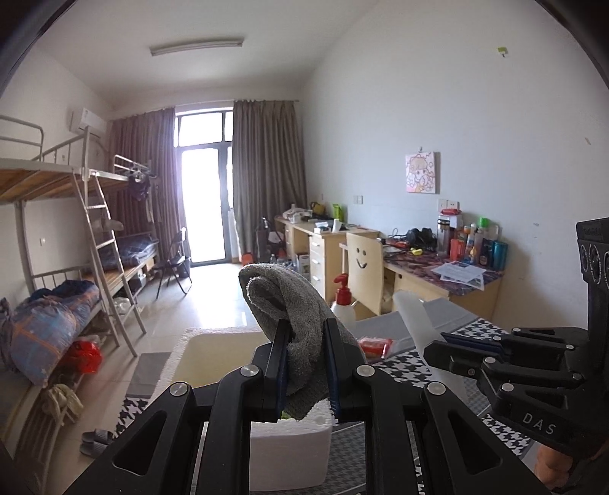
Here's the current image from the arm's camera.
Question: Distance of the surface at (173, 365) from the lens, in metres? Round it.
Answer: 0.2 m

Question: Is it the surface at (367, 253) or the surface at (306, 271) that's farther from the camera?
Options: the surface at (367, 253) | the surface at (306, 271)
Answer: the surface at (306, 271)

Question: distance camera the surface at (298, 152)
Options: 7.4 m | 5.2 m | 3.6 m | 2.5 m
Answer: 3.6 m

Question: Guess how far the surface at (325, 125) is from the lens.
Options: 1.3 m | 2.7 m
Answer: 2.7 m

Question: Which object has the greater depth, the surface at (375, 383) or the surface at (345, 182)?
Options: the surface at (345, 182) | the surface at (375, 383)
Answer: the surface at (345, 182)

